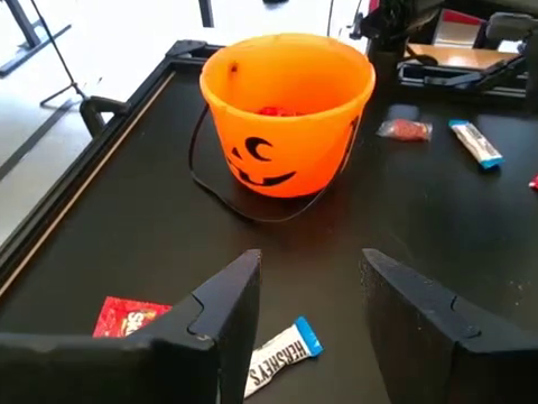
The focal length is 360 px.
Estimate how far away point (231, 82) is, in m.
0.428
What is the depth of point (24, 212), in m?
1.569
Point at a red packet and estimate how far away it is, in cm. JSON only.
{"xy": [126, 315], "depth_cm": 33.6}
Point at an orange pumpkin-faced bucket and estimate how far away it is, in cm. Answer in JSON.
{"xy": [298, 73], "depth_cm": 44.7}
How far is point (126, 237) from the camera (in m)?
0.411
